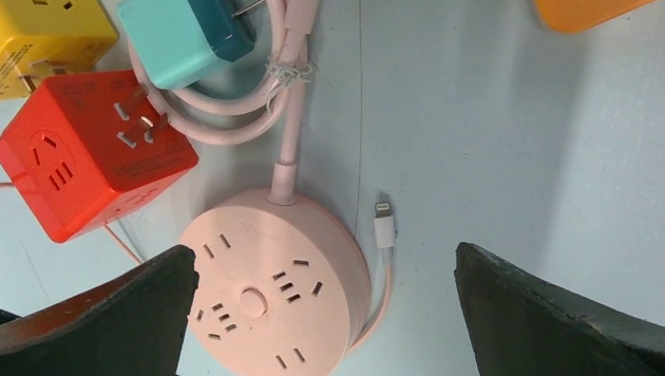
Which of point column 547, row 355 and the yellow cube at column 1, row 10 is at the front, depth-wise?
point column 547, row 355
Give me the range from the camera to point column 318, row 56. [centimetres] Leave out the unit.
20.2
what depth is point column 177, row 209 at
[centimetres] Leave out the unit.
26.0
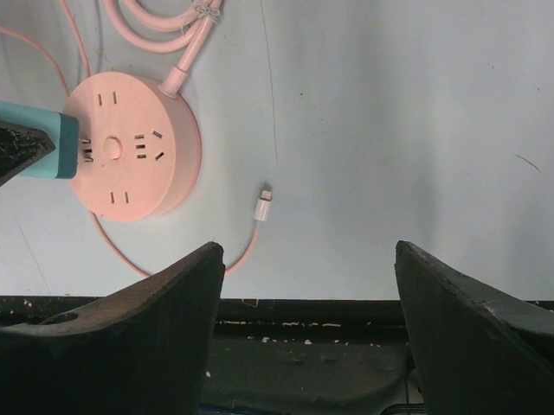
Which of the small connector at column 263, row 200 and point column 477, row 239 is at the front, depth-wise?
point column 477, row 239
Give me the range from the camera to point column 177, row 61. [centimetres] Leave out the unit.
26.3
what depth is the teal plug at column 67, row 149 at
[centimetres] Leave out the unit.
24.9
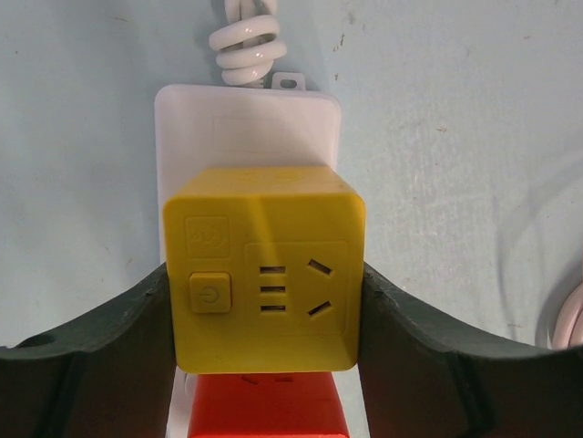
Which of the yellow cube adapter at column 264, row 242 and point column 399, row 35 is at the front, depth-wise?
yellow cube adapter at column 264, row 242
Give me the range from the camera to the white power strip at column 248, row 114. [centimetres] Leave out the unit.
15.9
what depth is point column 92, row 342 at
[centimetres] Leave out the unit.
7.4
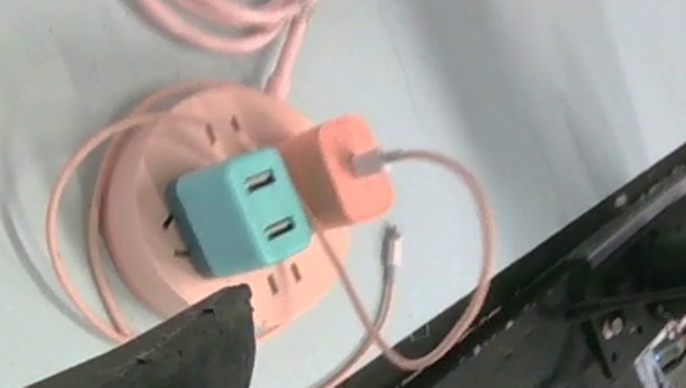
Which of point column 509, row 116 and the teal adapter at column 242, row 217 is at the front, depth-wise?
teal adapter at column 242, row 217
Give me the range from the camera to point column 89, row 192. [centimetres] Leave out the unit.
32.4
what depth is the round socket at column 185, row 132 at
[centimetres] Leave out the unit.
32.2
